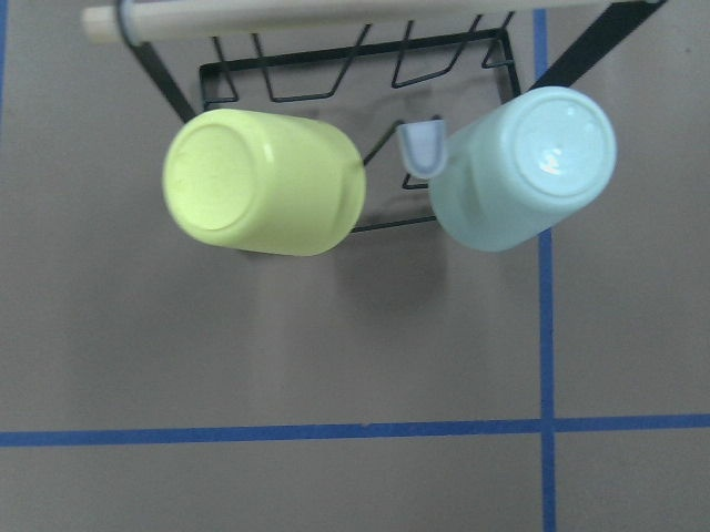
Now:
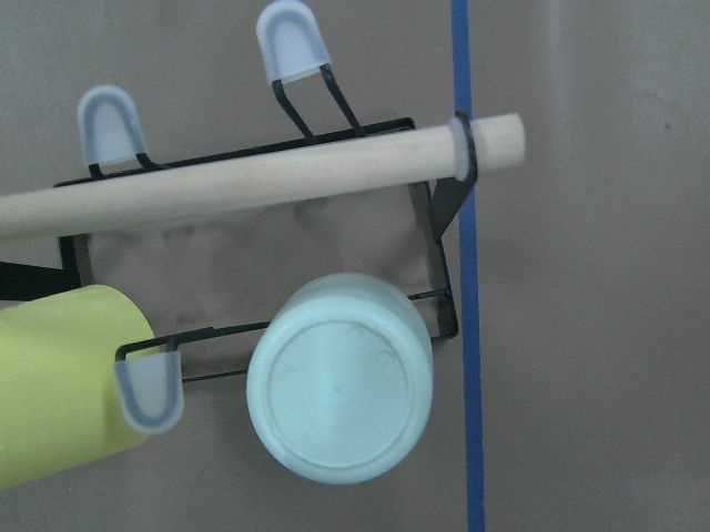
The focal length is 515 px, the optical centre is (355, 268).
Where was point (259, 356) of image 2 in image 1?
[506, 122]
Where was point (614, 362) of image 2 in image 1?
[653, 226]
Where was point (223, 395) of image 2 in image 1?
[344, 252]
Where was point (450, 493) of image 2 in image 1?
[531, 329]
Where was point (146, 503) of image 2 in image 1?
[275, 346]
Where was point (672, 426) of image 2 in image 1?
[695, 274]
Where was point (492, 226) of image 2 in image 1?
hidden
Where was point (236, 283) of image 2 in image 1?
hidden
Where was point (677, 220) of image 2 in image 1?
[697, 120]
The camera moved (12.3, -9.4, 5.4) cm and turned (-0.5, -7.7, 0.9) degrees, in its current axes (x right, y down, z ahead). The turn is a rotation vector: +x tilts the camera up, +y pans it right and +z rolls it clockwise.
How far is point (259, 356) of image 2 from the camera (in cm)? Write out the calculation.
Match in image 1: (506, 122)
Lens distortion: small
Corrected for the turn = (506, 122) rotated by (0.5, 7.7, -0.9) degrees = (583, 107)
Parallax in x = 583 - 259 = 324 px
Pixels from centre = 583 - 355 = 228 px
Depth = (focal length * move right - pixels from centre * move ahead) / parallax = (515 * 12.3 - 228 * 5.4) / 324 = (6334.5 - 1231.2) / 324 = 5103.3 / 324 = 15.8 cm
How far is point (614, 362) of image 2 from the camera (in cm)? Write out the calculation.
Match in image 1: (653, 226)
Lens distortion: small
Corrected for the turn = (653, 226) rotated by (0.5, 7.7, -0.9) degrees = (753, 212)
Parallax in y = 212 - 362 = -150 px
Pixels from centre = 212 - 268 = -56 px
Depth = (focal length * move down - pixels from centre * move ahead) / parallax = (515 * (-9.4) - (-56) * 5.4) / (-150) = (-4841 - (-302.4)) / (-150) = -4538.6 / (-150) = 30.3 cm
